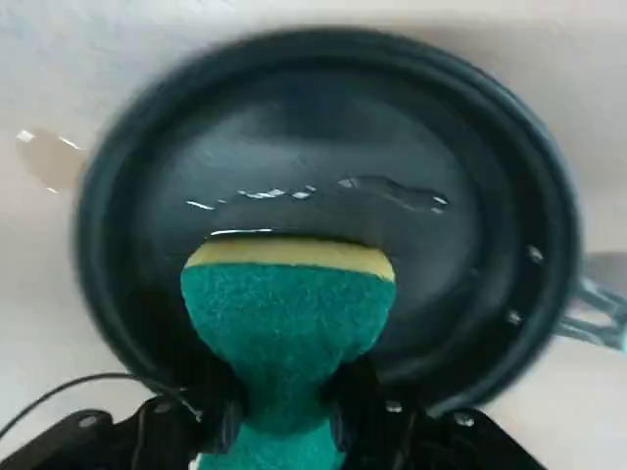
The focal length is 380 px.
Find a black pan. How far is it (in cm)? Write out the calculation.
Position in the image: (366, 137)
Edges: (83, 189), (578, 238)
Size in pixels = √((578 − 83)² + (238 − 189)²) = 497 px
True size ≈ 15.0 cm
Depth = focal length × true size ÷ size in pixels = 380 × 15.0 ÷ 497 = 11.5 cm
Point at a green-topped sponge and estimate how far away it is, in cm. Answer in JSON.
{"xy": [288, 308], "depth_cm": 12.0}
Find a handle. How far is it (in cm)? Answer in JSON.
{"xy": [610, 304], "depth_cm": 12.3}
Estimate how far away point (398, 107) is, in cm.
11.9
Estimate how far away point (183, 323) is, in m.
0.161
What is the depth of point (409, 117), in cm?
12.0
